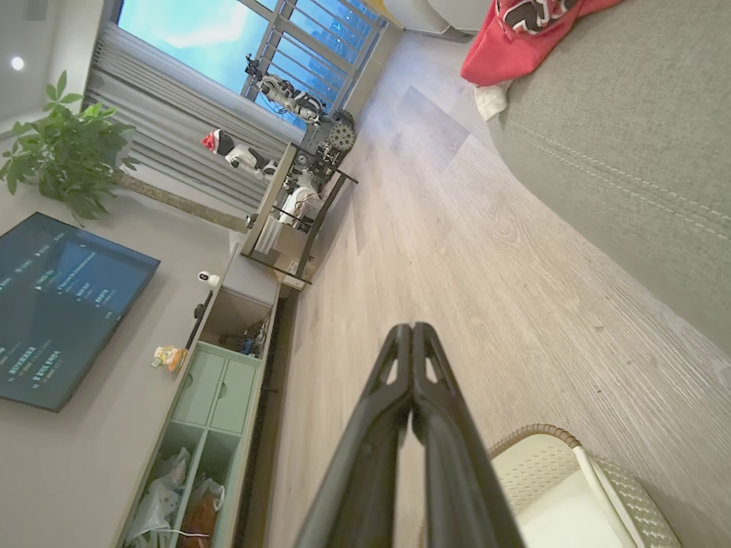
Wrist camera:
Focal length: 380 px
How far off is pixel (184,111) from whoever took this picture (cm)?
Roughly 356.2 centimetres
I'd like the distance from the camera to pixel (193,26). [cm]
Roughly 346.8 centimetres
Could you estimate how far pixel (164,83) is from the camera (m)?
Roughly 3.499 metres
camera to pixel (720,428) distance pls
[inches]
Roughly 14.6 inches
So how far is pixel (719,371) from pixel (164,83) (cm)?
Roughly 417.1 centimetres
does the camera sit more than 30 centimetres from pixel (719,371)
Yep
